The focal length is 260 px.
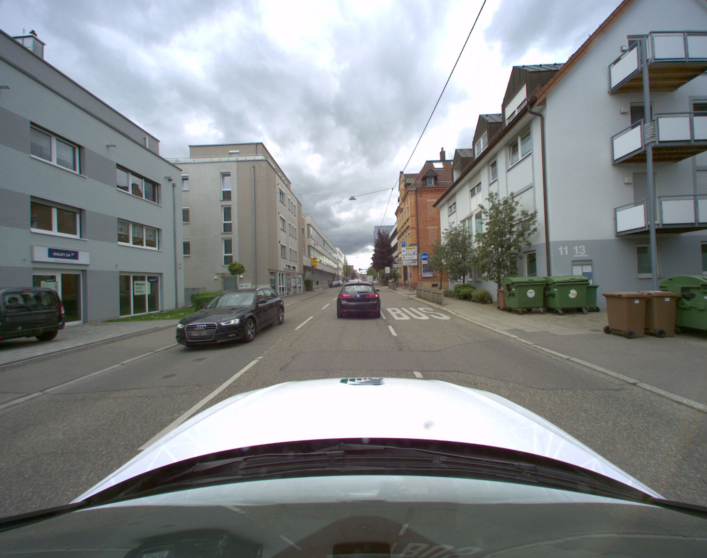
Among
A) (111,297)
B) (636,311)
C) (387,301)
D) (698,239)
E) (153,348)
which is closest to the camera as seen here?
(636,311)

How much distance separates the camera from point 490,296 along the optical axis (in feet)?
52.8

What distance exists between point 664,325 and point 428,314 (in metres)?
6.73

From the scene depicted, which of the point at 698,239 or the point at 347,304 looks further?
the point at 698,239

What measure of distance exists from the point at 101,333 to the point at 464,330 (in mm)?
12038

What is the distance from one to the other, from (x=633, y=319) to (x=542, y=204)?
6.64 m

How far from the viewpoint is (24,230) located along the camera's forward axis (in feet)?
31.2

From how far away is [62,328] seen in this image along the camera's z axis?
7811 mm

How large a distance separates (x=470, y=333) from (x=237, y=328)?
6.46 meters

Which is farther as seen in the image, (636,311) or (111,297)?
(111,297)

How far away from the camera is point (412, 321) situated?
964 centimetres

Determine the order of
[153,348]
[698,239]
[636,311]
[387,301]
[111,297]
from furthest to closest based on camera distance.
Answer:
[387,301], [111,297], [698,239], [153,348], [636,311]

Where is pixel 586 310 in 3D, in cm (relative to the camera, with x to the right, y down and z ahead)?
(840, 120, 975)

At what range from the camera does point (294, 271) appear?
99.9 ft

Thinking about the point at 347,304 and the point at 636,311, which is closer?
the point at 636,311

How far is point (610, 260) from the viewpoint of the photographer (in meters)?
10.7

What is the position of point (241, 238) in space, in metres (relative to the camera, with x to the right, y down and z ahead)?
(-9.84, -3.25, 22.27)

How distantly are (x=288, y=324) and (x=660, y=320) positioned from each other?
1039 centimetres

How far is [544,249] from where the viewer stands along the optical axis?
11244 mm

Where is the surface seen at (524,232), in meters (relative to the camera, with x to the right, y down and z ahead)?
(7.78, -2.09, 12.38)

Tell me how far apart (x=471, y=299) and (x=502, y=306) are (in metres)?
3.90

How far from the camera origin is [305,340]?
7.01 m

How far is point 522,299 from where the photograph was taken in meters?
10.1
